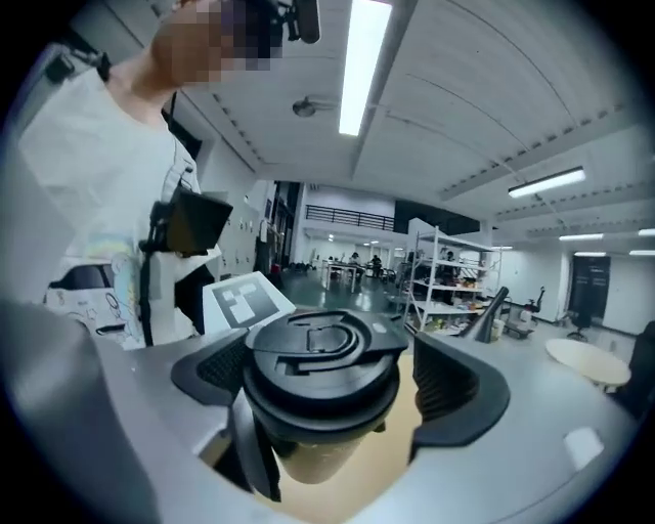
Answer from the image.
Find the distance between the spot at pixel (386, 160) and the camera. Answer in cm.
About 202 cm.
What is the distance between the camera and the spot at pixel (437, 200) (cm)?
About 259 cm.
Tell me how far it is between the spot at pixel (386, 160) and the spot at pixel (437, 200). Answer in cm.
About 142 cm.
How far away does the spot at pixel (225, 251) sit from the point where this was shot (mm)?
About 1652 mm.
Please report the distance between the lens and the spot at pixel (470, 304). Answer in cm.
About 231 cm.
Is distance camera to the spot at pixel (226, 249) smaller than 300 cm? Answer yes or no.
Yes.
